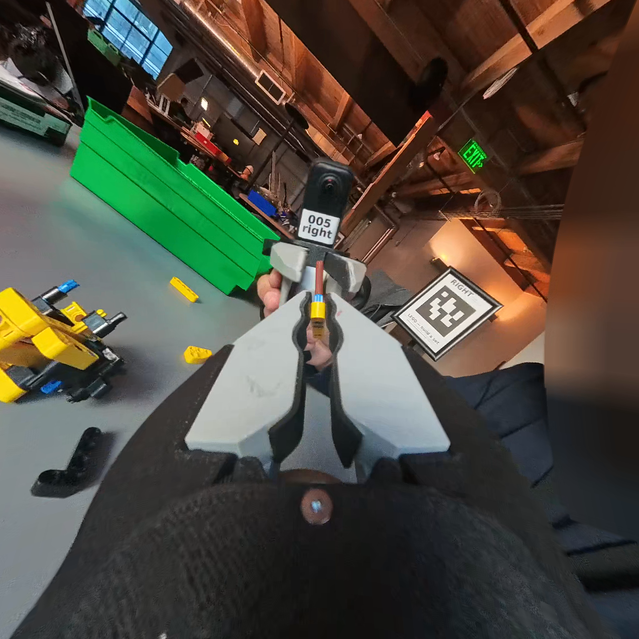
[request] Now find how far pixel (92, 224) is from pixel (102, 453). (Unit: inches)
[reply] 11.4in.
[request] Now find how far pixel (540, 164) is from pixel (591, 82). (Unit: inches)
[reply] 34.8in.
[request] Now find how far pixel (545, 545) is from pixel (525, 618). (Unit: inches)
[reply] 0.6in.
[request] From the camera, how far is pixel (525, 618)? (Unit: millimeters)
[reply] 38mm.
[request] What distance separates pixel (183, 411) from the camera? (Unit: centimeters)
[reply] 7.2cm.
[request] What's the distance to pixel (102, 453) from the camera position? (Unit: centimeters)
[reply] 14.1cm.
